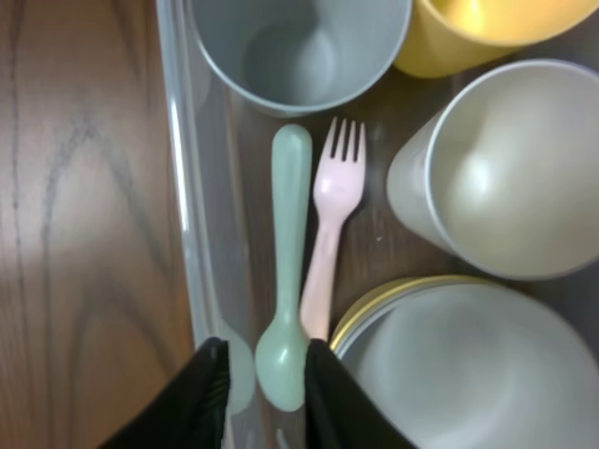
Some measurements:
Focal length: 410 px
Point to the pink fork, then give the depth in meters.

(x=335, y=201), 0.22 m

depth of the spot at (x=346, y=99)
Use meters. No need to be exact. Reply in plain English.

Approximately 0.14 m.

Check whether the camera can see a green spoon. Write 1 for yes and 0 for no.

1

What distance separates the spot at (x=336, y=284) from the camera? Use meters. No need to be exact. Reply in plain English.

About 0.24 m from the camera.

